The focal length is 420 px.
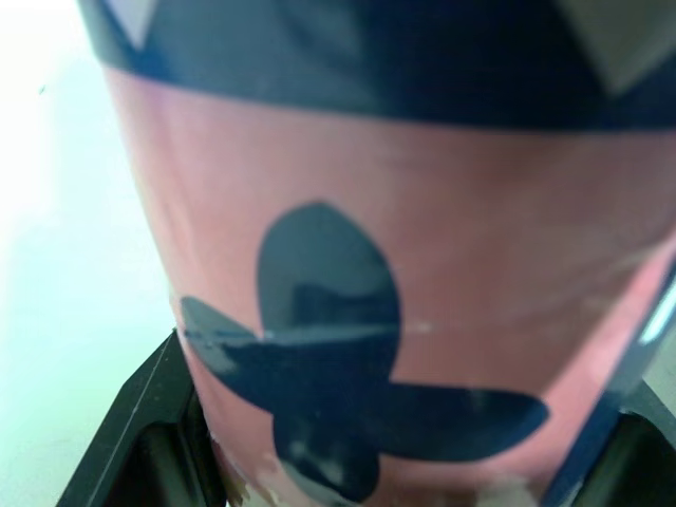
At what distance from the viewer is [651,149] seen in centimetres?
5.3

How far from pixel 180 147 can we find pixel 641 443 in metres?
0.079

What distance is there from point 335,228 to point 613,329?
46 millimetres

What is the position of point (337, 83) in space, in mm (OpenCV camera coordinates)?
(0, -18, 44)

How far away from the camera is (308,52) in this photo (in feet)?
0.143

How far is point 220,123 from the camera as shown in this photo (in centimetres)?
4.8

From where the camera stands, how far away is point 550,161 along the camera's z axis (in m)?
0.049

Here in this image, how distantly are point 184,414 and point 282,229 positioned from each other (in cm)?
3.5

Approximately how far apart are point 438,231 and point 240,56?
3.0 centimetres

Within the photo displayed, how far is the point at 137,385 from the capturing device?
68 mm

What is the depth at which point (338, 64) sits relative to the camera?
44 mm

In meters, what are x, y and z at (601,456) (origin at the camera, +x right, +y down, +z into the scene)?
(0.042, 0.033, 0.066)

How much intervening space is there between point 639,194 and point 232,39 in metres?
0.055

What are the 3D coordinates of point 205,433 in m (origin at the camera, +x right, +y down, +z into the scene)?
(-0.021, 0.029, 0.066)

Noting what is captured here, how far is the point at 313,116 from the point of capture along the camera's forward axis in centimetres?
4.6

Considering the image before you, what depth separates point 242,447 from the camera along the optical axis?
6.3 centimetres

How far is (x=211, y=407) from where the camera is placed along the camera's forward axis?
0.065 meters
